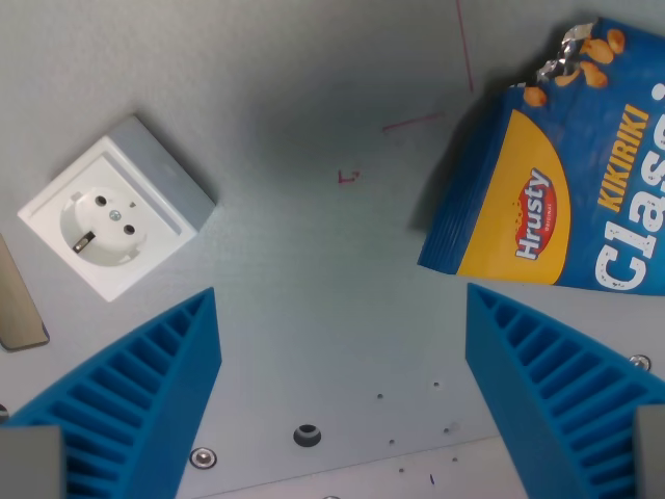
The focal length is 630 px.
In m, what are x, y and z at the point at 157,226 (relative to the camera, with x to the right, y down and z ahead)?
(-0.084, -0.018, 0.302)

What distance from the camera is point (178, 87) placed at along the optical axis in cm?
32.4

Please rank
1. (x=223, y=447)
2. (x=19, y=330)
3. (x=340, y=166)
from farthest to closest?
1. (x=223, y=447)
2. (x=19, y=330)
3. (x=340, y=166)

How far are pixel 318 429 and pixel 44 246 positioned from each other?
20.1 cm

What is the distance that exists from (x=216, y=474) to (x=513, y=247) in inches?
9.78

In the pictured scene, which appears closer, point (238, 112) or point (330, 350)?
point (238, 112)

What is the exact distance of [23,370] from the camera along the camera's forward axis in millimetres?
391

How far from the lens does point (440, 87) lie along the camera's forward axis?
32.7cm

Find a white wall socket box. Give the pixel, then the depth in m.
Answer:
(116, 207), 0.313 m

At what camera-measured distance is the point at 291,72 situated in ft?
1.057

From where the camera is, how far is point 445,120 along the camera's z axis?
333 millimetres

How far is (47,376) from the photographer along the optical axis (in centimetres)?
39.4

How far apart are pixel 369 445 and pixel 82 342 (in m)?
0.193

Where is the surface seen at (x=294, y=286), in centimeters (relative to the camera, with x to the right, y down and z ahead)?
(-2.3, 1.3, 37.2)

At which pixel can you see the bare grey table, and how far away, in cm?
(333, 250), 36.3 cm

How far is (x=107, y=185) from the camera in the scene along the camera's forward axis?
0.969 feet

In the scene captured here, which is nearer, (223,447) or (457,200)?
(457,200)

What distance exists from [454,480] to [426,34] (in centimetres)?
28.6

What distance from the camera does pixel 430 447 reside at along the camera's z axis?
421 mm

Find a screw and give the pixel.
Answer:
(202, 457)
